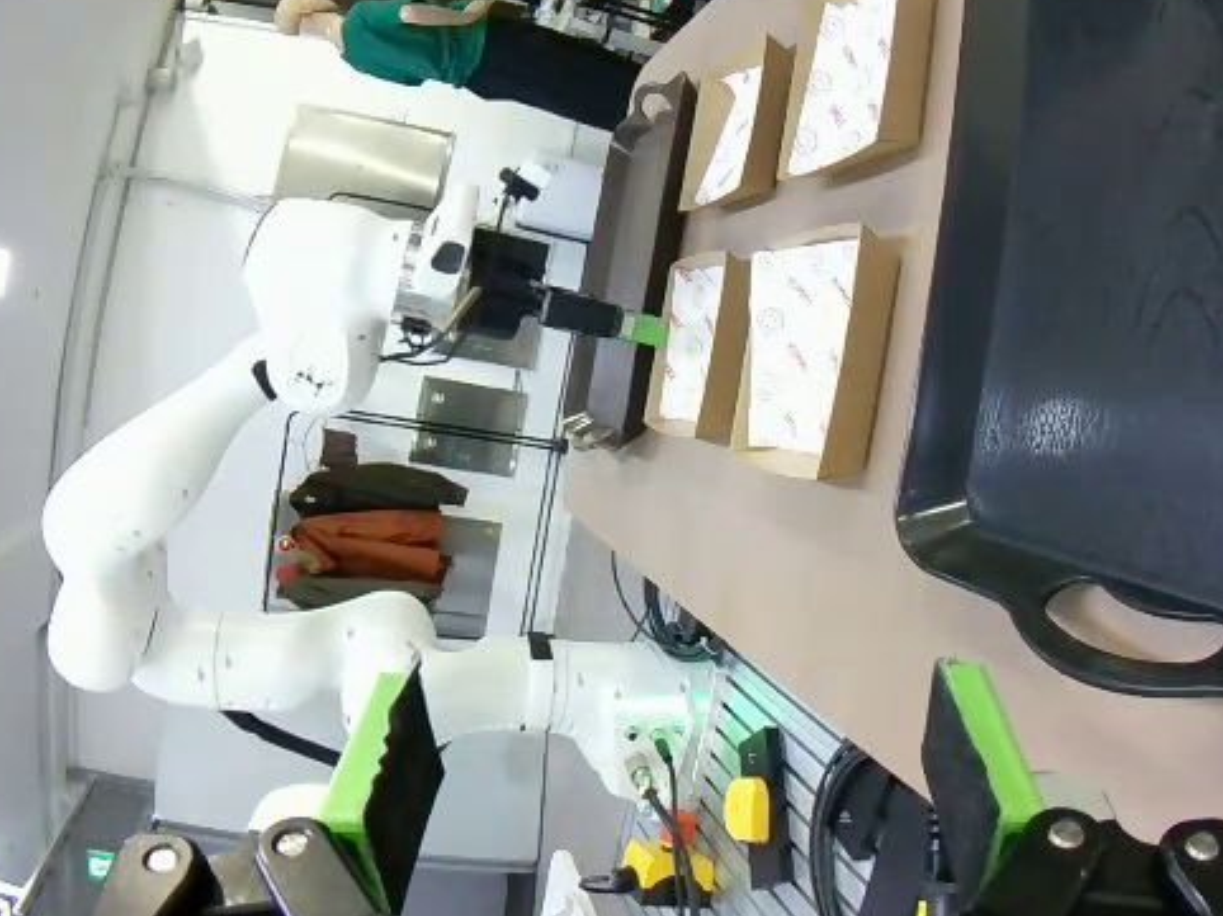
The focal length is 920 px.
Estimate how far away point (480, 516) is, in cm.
416.1
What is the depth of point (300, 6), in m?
2.630
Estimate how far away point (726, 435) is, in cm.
70.6
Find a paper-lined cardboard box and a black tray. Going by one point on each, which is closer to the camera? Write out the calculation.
Paper-lined cardboard box: pixel (709, 287), depth ≈ 72.8 cm
Black tray: pixel (1193, 402), depth ≈ 28.6 cm
Compare the depths: 28.6 < 72.8
Closer: black tray
